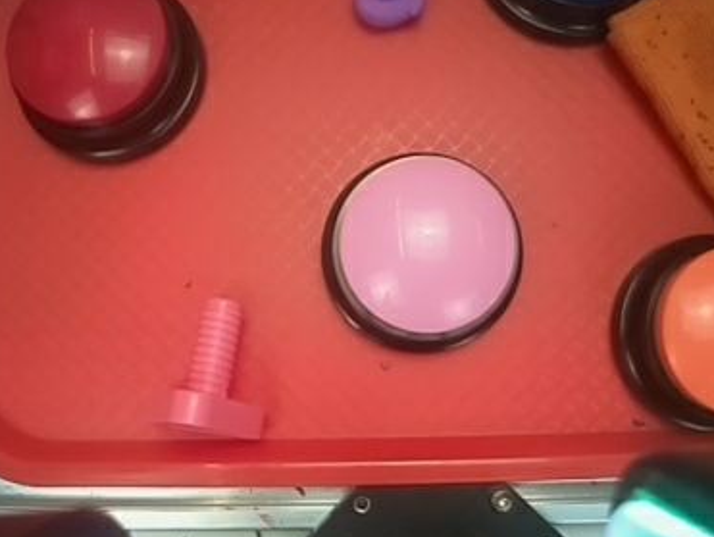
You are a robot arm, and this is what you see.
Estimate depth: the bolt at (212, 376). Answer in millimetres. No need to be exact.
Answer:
251 mm
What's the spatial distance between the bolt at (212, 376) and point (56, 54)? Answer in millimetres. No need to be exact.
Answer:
143 mm
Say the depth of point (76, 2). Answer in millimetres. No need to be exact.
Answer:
261 mm
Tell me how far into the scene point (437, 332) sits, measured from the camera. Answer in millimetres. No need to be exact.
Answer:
248 mm
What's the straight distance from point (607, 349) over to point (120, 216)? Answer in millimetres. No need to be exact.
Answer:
223 mm
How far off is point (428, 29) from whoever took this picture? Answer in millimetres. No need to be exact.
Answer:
293 mm
